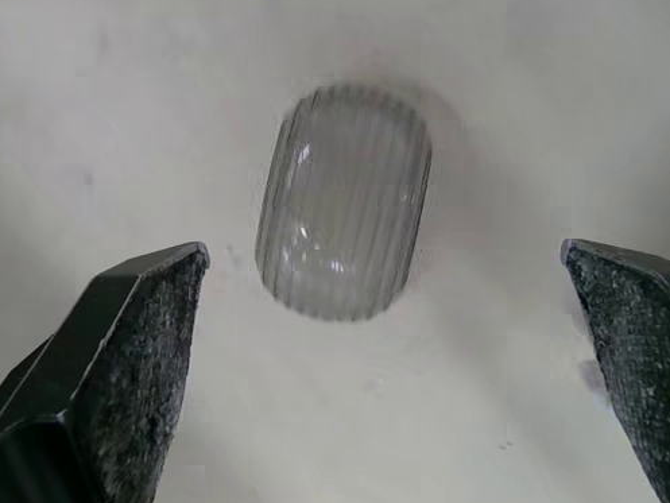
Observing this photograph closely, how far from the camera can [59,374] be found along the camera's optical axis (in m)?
0.06

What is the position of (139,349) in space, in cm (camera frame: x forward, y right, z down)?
(7.1, -2.6, 1.3)

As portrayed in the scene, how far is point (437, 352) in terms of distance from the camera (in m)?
0.16

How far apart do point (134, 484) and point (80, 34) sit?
152 mm

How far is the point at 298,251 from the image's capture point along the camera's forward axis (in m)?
0.15

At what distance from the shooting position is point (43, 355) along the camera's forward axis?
0.06 meters

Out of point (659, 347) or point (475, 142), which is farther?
point (475, 142)

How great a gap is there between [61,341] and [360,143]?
106 mm

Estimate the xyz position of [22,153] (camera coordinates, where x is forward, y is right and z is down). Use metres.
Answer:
(0.166, -0.100, -0.031)

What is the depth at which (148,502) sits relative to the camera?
0.243ft

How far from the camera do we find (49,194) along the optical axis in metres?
0.17

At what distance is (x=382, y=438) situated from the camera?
16.5 centimetres

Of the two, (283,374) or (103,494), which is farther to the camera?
(283,374)

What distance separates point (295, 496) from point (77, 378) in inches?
4.74

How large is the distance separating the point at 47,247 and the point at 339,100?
102mm

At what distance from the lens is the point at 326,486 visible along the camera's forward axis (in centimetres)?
16.4

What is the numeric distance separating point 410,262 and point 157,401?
97 millimetres

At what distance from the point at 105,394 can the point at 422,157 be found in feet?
0.39

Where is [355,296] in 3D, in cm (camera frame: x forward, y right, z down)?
(15.5, 0.6, 1.3)

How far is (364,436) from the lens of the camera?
0.16 metres
